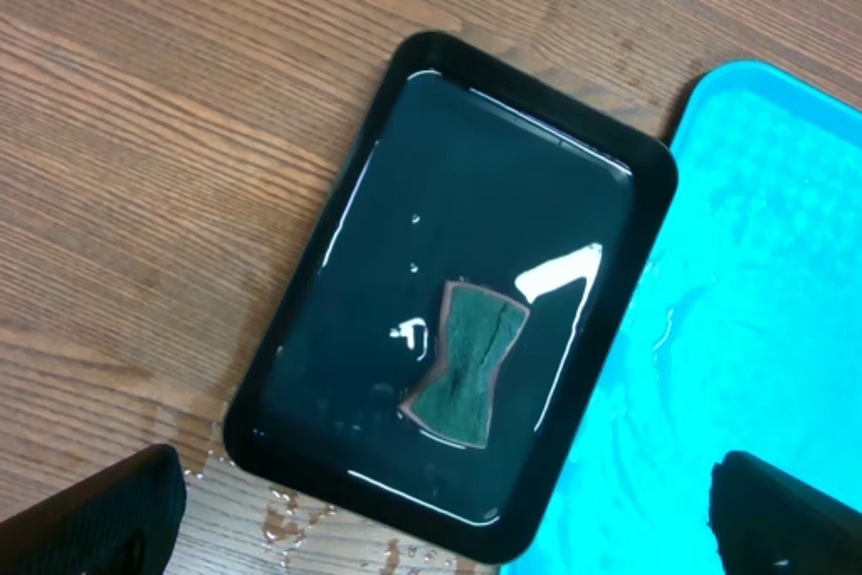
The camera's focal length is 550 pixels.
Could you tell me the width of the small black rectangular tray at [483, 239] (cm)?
Approx. 19.4 centimeters.

